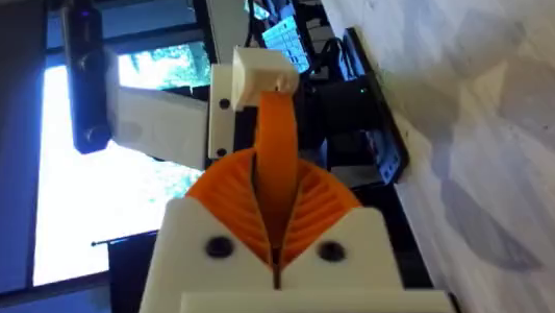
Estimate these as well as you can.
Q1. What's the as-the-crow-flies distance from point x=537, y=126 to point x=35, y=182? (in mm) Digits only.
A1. 2664

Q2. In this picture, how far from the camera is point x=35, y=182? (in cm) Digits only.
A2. 231.6

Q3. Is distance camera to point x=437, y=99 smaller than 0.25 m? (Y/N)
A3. N

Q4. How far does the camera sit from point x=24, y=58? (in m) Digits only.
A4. 2.658

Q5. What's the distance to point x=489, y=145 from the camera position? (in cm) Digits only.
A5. 27.2

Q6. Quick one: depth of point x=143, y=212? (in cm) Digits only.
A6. 244.7

